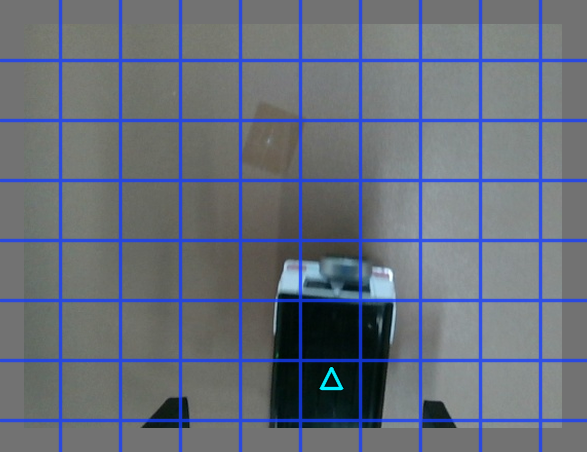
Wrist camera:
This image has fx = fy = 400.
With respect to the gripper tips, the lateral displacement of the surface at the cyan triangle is 0.9 centimeters to the right.
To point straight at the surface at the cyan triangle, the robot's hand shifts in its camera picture up.
